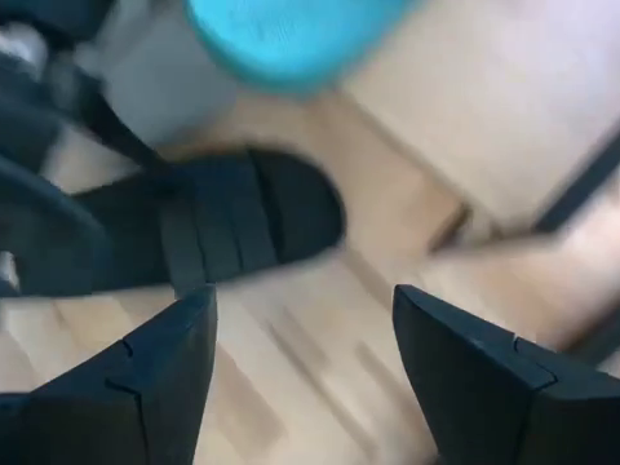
Checking: how far is pixel (x=84, y=376) from my camera right now? Measure in centimeters.
6 centimetres

depth from camera for pixel (x=506, y=359)
Measure in centimeters.
7 centimetres

At what distance from the camera does pixel (x=491, y=441) appear? Measure in centimeters.
7 centimetres

What's the distance from my viewpoint to pixel (x=386, y=326)? Measure in centimeters.
32 centimetres

From the camera's point of view, which is nearer: pixel (x=456, y=332) or pixel (x=280, y=78)?
pixel (x=456, y=332)

Give me the depth of pixel (x=526, y=234). Measure in centimeters.
18 centimetres

Find the distance between pixel (x=84, y=376) and pixel (x=491, y=441). Measure in centimeters.
7 centimetres

